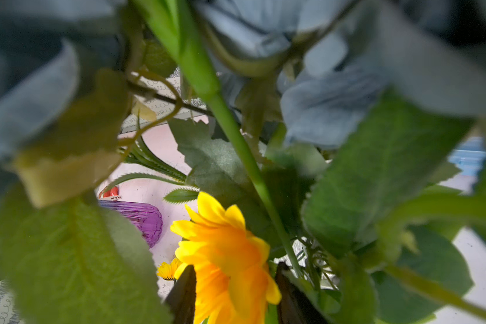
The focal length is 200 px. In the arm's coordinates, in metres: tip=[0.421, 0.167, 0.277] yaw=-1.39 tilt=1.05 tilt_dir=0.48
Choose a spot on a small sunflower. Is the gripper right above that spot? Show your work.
Small sunflower: at (166, 269)
Going straight down, the gripper lands at: (234, 274)
Error right in the picture ~ -0.275 m
Error up in the picture ~ 0.017 m
Picture right, in the arm's axes = (cos(yaw), sin(yaw)) = (cos(-1.39), sin(-1.39)) = (0.180, -0.984)
Picture up, in the arm's axes = (-sin(yaw), cos(yaw)) = (0.984, 0.180)
Move = error right * picture right + error up * picture up = -0.275 * (0.180, -0.984) + 0.017 * (0.984, 0.180) = (-0.033, 0.274) m
Goal = tip + move = (0.421, 0.167) + (-0.033, 0.274) = (0.388, 0.441) m
Distance to move = sqrt((-0.033)**2 + 0.274**2) = 0.276 m
Lined up (within 0.02 m)? 0.276 >= 0.02, so no
